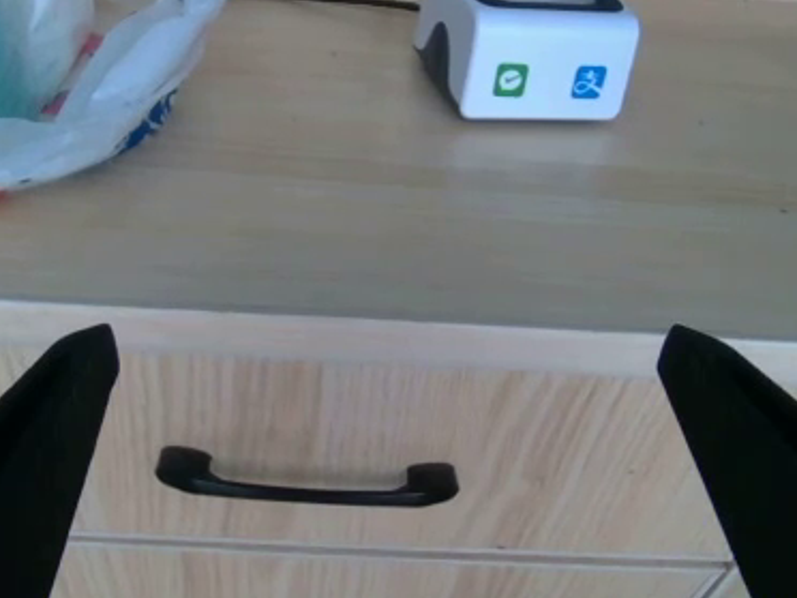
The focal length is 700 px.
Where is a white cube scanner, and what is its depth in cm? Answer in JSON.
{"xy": [525, 39], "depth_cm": 35.8}
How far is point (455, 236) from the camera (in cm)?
29.7
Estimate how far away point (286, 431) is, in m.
0.299
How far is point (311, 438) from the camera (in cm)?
30.1
